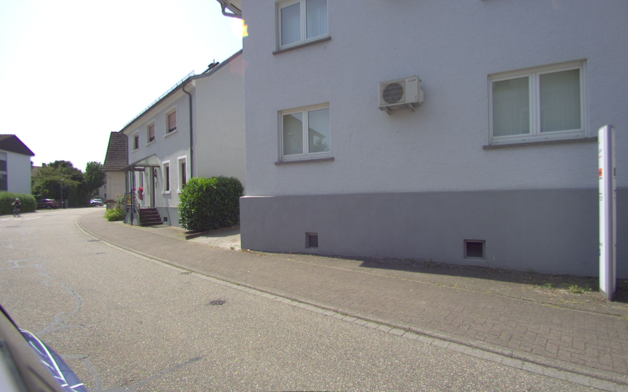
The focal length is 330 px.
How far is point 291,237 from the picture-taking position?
26.4 ft

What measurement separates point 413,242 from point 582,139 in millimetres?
3285

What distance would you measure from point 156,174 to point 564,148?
17.4 m

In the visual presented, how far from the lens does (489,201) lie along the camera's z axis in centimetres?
602

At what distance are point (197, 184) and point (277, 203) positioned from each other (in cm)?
536

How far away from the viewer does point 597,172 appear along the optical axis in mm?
5381

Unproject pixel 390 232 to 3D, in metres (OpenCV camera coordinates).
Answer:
(1.71, 0.76, 6.89)

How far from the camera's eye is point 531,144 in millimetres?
5827

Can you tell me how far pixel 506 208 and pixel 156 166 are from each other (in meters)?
16.4

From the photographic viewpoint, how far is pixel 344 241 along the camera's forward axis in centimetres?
735

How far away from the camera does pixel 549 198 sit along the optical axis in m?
5.58

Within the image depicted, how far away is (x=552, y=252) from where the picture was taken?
5.56 meters

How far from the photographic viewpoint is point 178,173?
1514 cm

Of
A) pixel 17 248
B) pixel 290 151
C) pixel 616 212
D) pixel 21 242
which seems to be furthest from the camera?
pixel 21 242

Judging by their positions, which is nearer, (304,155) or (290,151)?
(304,155)

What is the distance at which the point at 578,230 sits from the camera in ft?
17.7

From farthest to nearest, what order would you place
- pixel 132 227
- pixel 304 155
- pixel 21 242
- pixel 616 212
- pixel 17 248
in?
1. pixel 132 227
2. pixel 21 242
3. pixel 17 248
4. pixel 304 155
5. pixel 616 212

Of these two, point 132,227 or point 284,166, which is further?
point 132,227

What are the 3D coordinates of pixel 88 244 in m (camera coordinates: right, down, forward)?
(-7.73, 1.69, 11.45)

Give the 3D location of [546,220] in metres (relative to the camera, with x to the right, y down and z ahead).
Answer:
(4.09, 0.43, 5.63)

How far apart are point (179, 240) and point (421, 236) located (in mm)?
8066

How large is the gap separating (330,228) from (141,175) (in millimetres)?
17260
